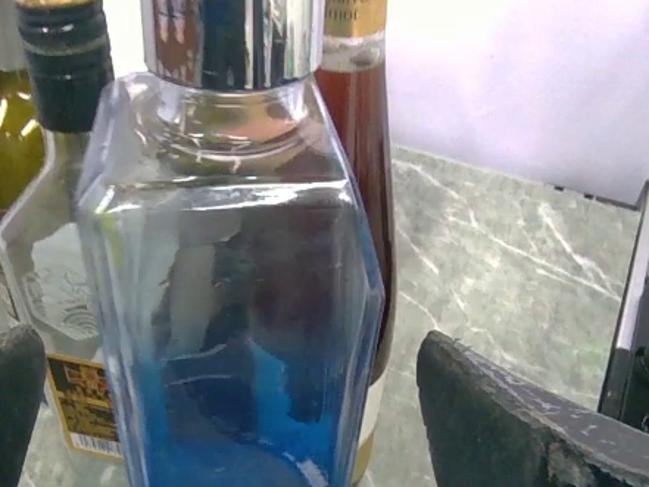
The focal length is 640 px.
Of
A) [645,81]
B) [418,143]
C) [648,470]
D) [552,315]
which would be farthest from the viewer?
[418,143]

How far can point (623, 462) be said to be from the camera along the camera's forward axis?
0.079 m

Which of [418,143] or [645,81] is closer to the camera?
[645,81]

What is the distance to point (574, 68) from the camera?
660 mm

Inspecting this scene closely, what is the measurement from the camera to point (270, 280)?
0.115 meters

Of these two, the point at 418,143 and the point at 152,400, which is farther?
the point at 418,143

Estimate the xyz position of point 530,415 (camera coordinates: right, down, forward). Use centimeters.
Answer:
(3.0, 2.6, 9.6)

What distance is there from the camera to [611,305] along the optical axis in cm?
52.5

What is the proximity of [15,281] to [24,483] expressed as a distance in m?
0.176

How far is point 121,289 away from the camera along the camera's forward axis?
11.3 cm

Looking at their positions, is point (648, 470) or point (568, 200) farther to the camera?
point (568, 200)

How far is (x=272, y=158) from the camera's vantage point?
0.371 ft

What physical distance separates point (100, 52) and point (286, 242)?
133 millimetres

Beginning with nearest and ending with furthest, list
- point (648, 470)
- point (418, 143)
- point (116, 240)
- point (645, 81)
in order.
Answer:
point (648, 470) → point (116, 240) → point (645, 81) → point (418, 143)

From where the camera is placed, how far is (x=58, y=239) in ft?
0.732

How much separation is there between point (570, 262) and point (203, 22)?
51.9 centimetres

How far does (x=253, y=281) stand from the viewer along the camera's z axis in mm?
115

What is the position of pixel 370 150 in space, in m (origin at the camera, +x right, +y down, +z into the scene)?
(0.016, -0.034, 0.240)

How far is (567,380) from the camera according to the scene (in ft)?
1.496

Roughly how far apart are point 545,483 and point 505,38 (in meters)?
0.649

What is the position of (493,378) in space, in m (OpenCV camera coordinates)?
(0.029, 0.024, 0.114)
